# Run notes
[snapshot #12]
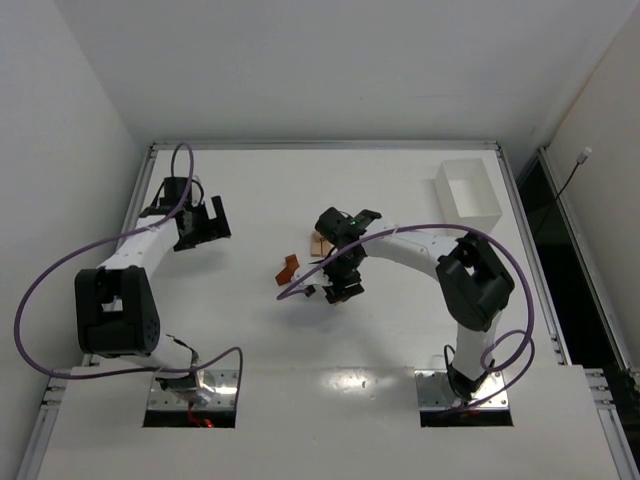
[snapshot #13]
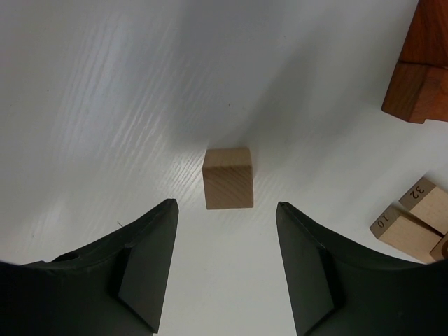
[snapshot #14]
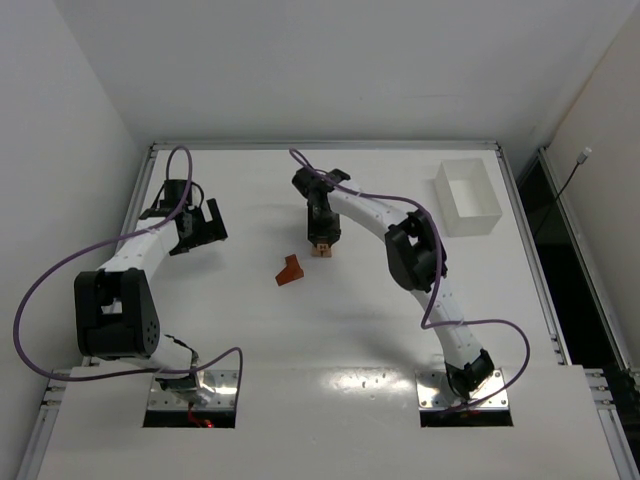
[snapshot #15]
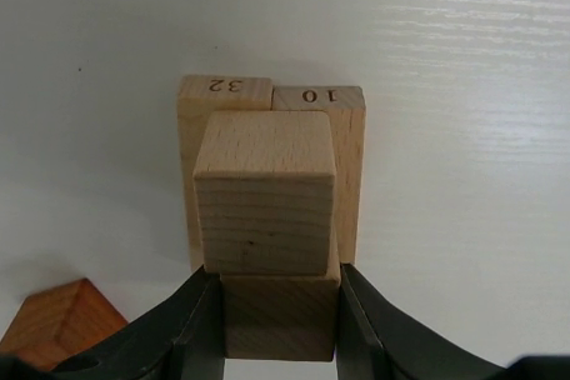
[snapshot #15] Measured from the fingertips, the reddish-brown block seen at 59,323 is 8.1cm away.
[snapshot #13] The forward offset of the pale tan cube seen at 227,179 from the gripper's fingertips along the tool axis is 2.2cm.
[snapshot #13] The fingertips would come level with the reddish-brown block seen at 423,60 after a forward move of 5.6cm.
